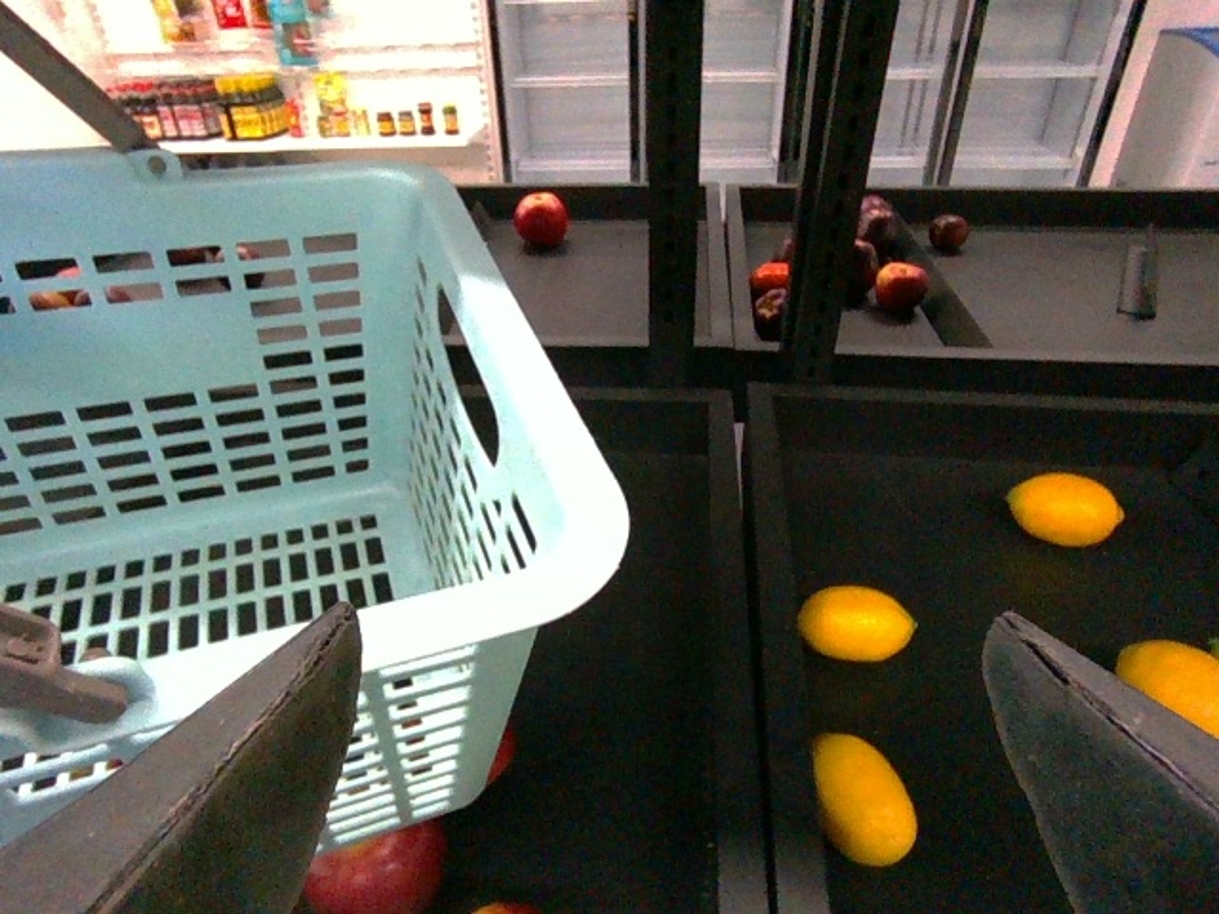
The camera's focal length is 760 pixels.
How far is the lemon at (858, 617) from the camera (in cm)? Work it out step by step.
Actual size ~ 6.0 cm
Edge pixels: (858, 585), (858, 661)
Size in pixels = 661 - 585 = 76 px
Depth = focal length * actual size / size in pixels = 760 * 6.0 / 76 = 60.0 cm
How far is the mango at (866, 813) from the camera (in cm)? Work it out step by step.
Actual size ~ 7.7 cm
Edge pixels: (855, 737), (875, 866)
Size in pixels = sqrt((875 - 855)**2 + (866 - 737)**2) = 131 px
Depth = focal length * actual size / size in pixels = 760 * 7.7 / 131 = 44.7 cm
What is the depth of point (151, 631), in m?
0.416
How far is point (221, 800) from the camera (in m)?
0.069
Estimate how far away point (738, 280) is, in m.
1.152
